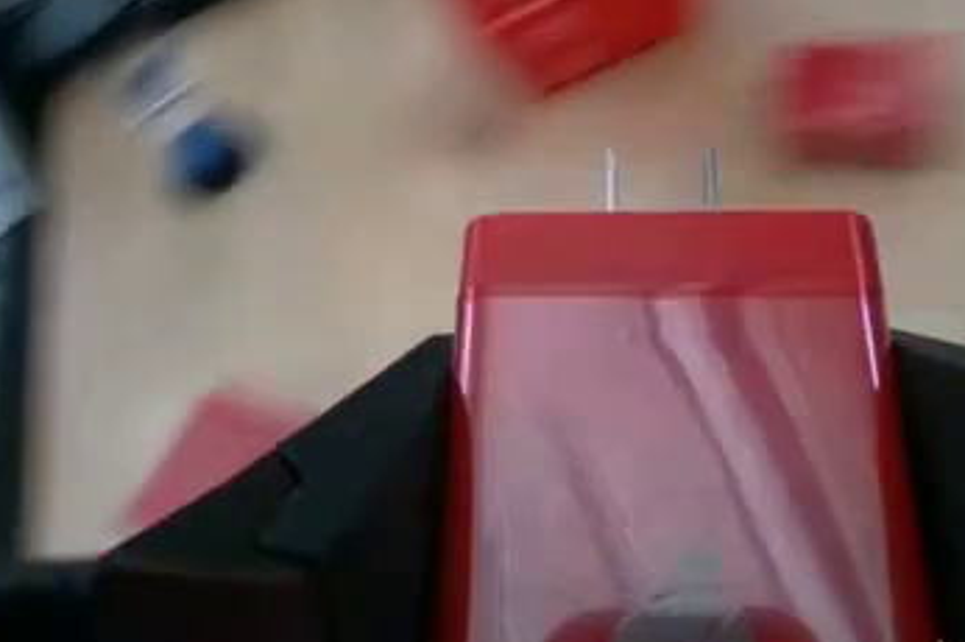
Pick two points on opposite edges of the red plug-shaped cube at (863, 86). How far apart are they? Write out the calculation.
True size ≈ 4.7 cm
Edge pixels: (863, 40), (863, 163)
Size in the image = 163 − 40 = 123 px
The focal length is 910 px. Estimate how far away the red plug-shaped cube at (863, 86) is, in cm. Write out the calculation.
Depth = focal length × true size / size in the image = 910 × 4.7 / 123 = 34.8 cm
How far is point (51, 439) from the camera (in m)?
0.37
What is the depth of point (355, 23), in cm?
48.1
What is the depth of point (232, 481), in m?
0.07
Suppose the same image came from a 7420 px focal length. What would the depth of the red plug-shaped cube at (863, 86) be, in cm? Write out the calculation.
Depth = focal length × true size / size in the image = 7420 × 4.7 / 123 = 283.5 cm
